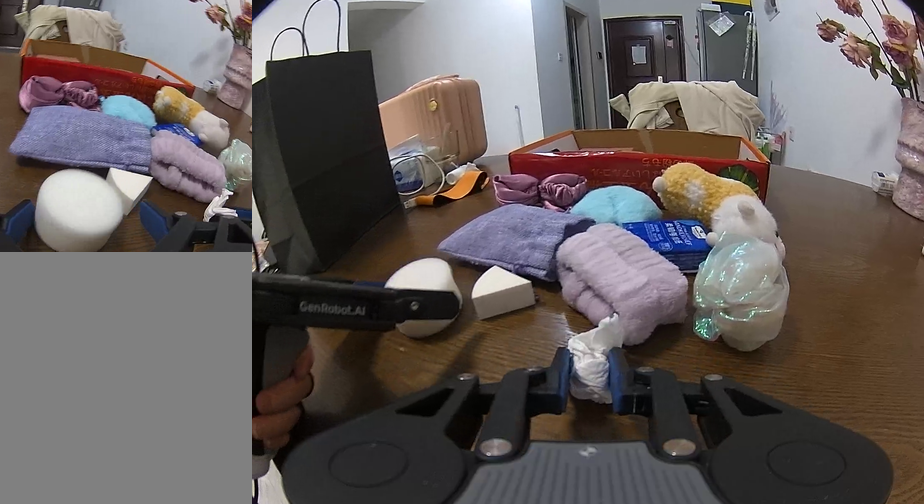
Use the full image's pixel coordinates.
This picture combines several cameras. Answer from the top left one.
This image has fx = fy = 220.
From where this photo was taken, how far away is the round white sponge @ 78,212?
12.2 centimeters from the camera.
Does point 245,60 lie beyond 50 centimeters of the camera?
Yes.
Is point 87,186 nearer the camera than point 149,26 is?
Yes.
